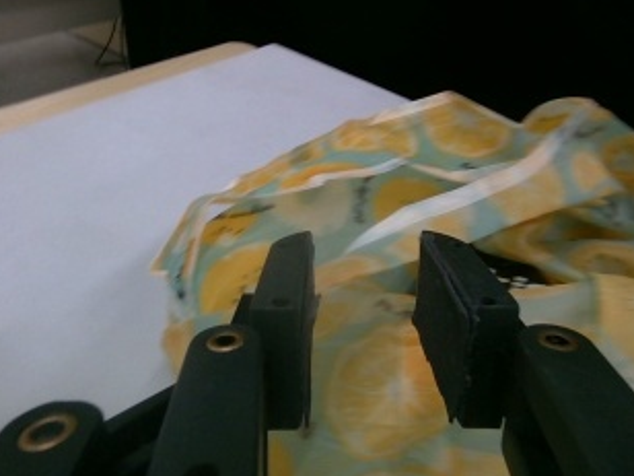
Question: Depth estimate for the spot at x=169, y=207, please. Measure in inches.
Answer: 12.5

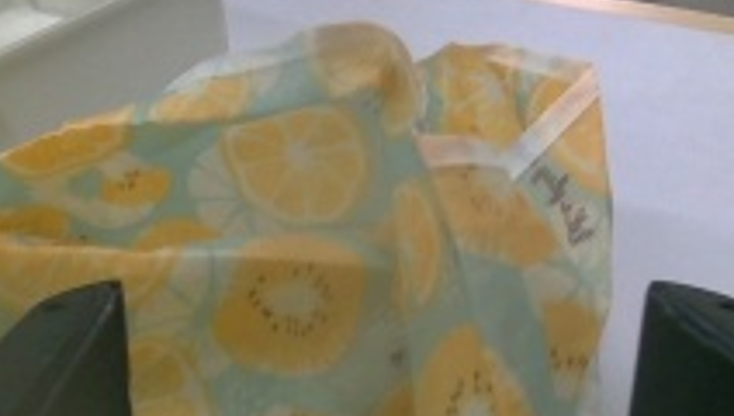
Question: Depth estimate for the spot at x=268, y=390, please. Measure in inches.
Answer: 7.8

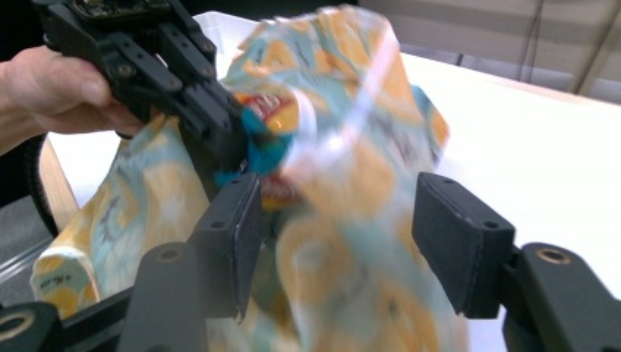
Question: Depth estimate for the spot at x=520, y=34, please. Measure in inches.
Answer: 49.8

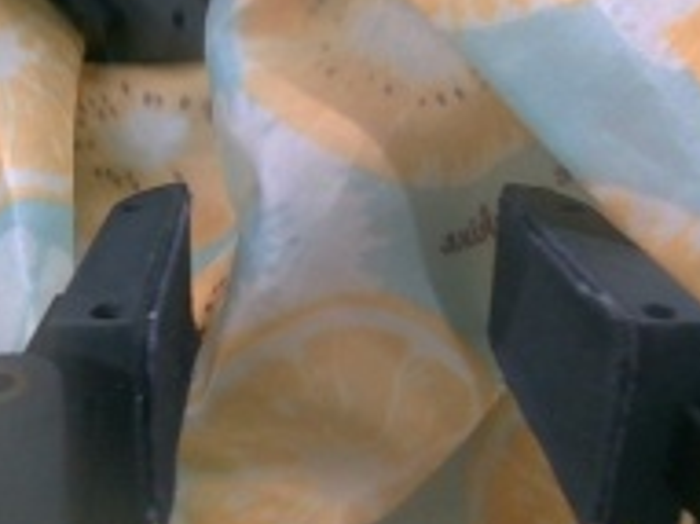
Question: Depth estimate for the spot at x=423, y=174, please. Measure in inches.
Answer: 3.9

